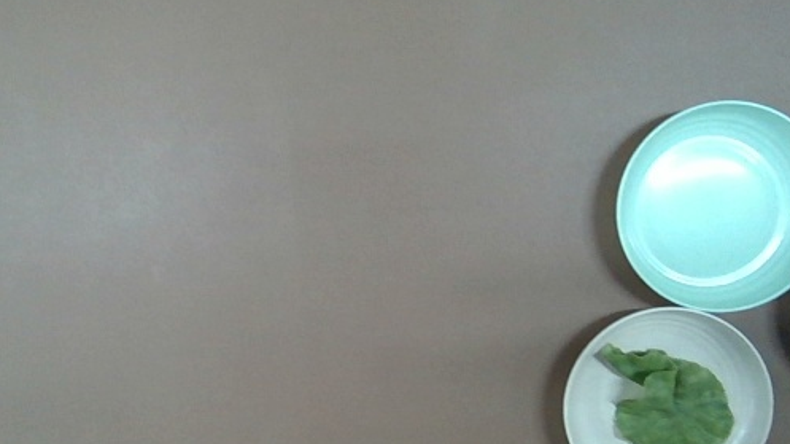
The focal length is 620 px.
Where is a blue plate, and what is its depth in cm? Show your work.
Position in the image: (712, 199)
Endpoints: (713, 104), (713, 311)
Apparent size = 311 - 104 = 207 px
True size ~ 19.4 cm
Distance from the camera = focal length * true size / apparent size = 620 * 19.4 / 207 = 58.1 cm
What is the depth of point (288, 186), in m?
0.61
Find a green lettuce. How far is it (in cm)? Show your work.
Position in the image: (681, 419)
Endpoints: (616, 411), (722, 385)
Apparent size = sqrt((722 - 616)**2 + (411 - 385)**2) = 109 px
True size ~ 10.0 cm
Distance from the camera = focal length * true size / apparent size = 620 * 10.0 / 109 = 56.9 cm
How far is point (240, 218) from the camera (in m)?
0.62
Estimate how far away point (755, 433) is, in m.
0.59
